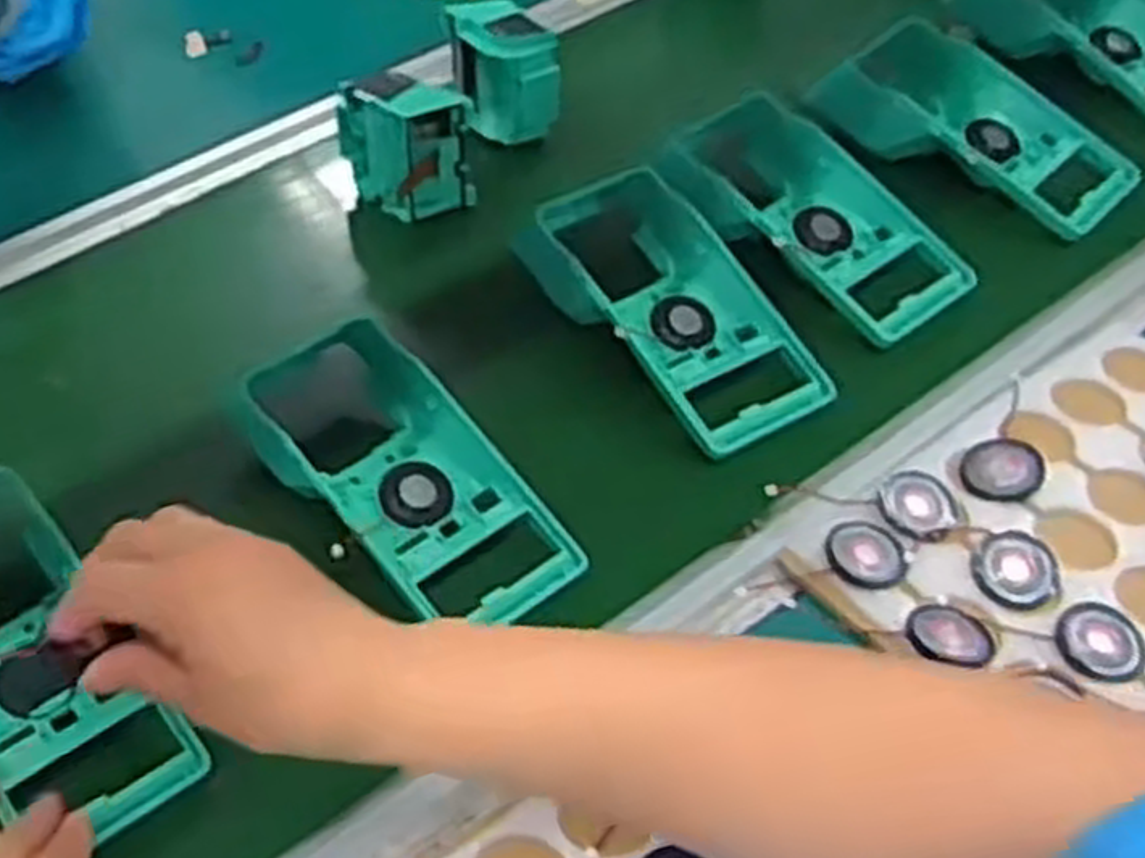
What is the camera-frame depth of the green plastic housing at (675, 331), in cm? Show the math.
Opposite edges: (565, 197), (792, 425)
Actual span across the line of sight ≈ 17.2 cm
Apparent span = √((792 − 565)² + (425 − 197)²) = 322 px
Focal length ≈ 1250 px
Depth = focal length × actual span ÷ apparent span = 1250 × 17.2 ÷ 322 = 66.8 cm
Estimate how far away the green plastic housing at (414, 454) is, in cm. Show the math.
Opposite edges: (280, 359), (533, 612)
Actual span across the line of sight ≈ 16.8 cm
Apparent span = √((533 − 280)² + (612 − 359)²) = 358 px
Depth = focal length × actual span ÷ apparent span = 1250 × 16.8 ÷ 358 = 58.7 cm
